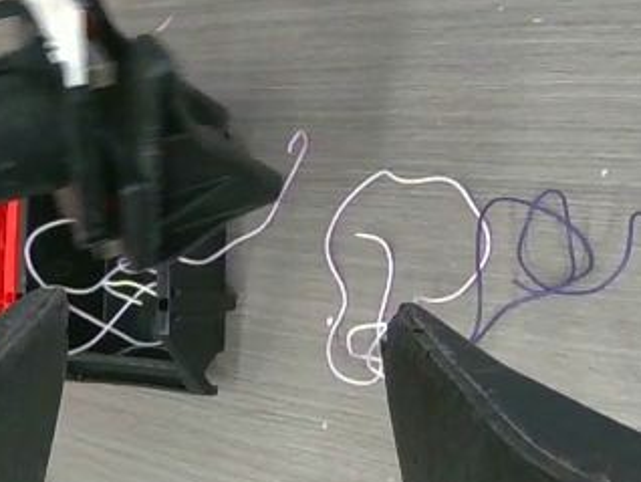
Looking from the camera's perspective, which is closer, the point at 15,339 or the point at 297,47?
the point at 15,339

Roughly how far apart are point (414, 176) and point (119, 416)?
0.858ft

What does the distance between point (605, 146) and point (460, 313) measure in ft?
0.38

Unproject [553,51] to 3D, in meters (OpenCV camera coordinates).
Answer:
(0.124, -0.102, 0.434)

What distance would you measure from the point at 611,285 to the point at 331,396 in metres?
0.17

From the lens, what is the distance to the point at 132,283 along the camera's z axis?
0.49 meters

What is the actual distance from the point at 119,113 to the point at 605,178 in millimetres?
257

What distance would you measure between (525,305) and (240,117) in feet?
0.70

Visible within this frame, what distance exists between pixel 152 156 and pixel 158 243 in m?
0.05

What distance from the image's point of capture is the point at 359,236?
1.555 ft

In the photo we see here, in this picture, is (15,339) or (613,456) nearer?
(613,456)

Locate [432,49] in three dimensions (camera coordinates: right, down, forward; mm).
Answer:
(64, -111, 463)

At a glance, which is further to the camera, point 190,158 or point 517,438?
point 190,158

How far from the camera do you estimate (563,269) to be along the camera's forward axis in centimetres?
42.7

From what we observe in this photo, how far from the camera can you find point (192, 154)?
1.046 feet

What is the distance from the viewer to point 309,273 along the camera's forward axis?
0.49 meters

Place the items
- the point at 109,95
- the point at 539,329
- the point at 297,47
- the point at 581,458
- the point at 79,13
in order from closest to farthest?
the point at 581,458
the point at 79,13
the point at 109,95
the point at 539,329
the point at 297,47

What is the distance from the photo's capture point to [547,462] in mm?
79

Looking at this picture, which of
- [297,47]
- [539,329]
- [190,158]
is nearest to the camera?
[190,158]

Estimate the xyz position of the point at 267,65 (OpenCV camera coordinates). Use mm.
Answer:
(-35, -114, 508)

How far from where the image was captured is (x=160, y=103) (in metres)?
0.28

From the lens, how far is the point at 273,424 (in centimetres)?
49.0

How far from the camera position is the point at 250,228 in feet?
1.66
